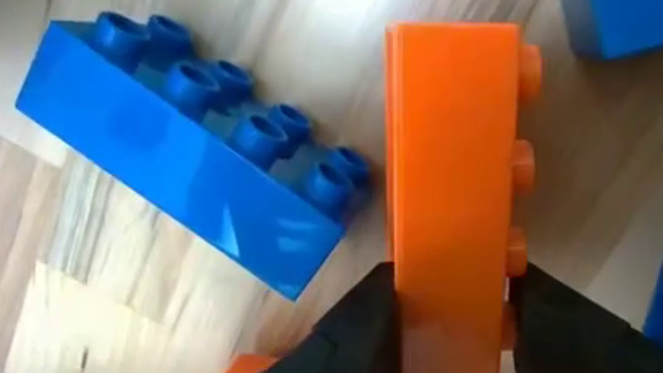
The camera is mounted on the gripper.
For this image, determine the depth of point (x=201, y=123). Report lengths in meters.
0.101 meters, roughly.
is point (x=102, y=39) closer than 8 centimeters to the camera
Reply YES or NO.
NO
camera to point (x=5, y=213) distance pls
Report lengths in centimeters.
The camera is 15.6 centimeters from point (x=5, y=213).
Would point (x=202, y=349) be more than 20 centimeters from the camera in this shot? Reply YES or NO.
NO
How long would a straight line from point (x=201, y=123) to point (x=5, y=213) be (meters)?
0.088 meters
